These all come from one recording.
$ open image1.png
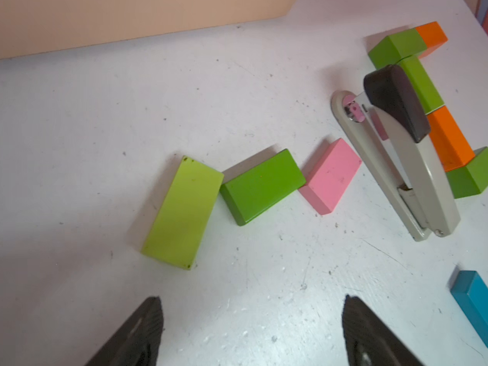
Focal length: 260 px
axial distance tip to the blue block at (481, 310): 8 centimetres
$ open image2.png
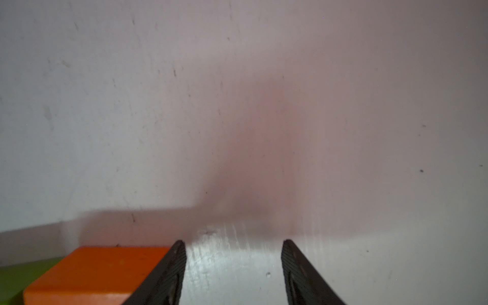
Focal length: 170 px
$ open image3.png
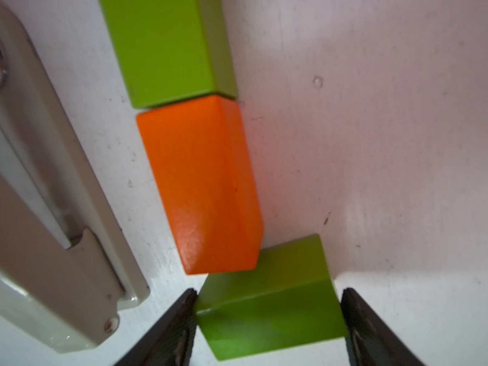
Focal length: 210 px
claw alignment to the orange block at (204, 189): Left by 2 centimetres / up by 5 centimetres
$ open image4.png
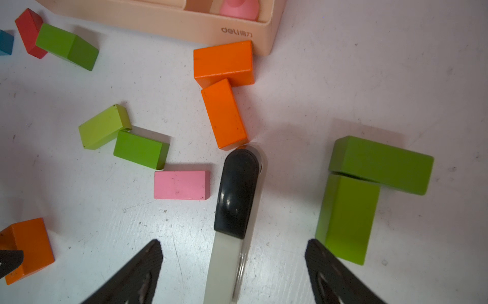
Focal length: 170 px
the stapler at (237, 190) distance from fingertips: 4 centimetres
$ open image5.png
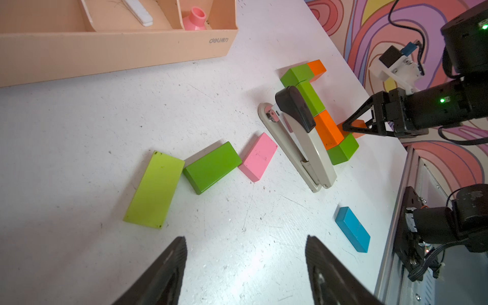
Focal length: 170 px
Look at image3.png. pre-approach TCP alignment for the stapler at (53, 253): Left by 9 centimetres / up by 2 centimetres
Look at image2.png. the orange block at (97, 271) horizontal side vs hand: Left
